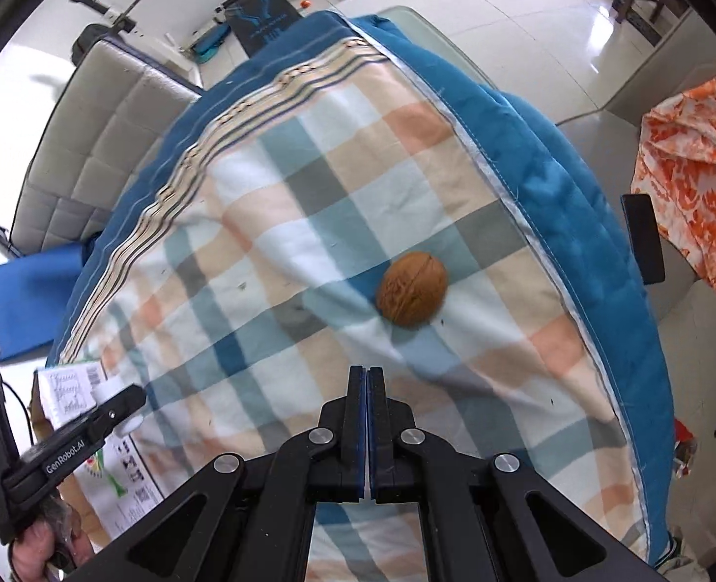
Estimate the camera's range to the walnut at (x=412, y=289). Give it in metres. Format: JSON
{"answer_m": 0.150}
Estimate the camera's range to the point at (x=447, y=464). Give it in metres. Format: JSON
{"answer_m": 0.060}
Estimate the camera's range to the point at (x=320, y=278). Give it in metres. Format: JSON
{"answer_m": 0.177}
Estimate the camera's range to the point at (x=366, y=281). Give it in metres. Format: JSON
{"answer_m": 0.168}
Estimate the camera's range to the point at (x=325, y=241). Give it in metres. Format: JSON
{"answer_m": 0.173}
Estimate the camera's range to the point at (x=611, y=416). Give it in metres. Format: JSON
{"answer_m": 0.122}
